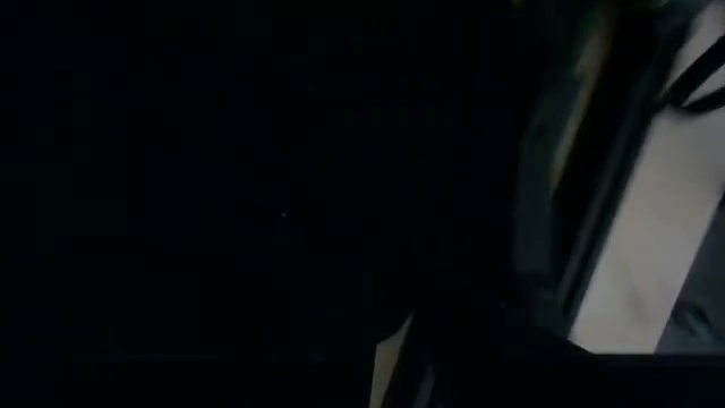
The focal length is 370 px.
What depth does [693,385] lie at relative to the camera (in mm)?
35

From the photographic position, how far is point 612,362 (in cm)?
3.9

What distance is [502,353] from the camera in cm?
6.1

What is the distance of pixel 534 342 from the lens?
5.9 centimetres
